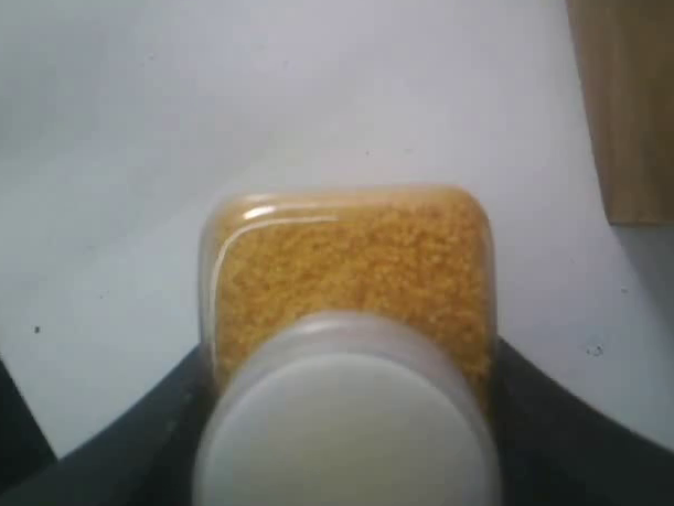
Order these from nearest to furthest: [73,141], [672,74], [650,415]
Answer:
1. [672,74]
2. [650,415]
3. [73,141]

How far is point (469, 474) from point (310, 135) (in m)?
0.187

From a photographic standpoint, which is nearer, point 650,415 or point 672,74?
point 672,74

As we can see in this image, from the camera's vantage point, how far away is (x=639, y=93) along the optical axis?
0.186 meters

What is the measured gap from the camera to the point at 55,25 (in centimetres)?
24.6

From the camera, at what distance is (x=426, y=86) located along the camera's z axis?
228 mm

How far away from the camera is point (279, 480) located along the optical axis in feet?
0.223

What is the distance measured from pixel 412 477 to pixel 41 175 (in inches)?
9.51

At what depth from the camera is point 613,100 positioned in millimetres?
207

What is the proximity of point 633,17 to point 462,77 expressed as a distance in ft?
0.215

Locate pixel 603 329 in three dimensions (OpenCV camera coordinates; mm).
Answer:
(108, 31, 223)

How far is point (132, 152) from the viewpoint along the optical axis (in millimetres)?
244

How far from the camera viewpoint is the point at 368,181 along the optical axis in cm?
23.2

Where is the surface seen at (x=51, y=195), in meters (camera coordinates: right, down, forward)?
(-0.130, -0.026, 0.249)

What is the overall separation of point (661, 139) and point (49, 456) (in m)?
0.279

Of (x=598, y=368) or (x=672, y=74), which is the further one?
(x=598, y=368)

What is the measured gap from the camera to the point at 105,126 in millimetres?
245
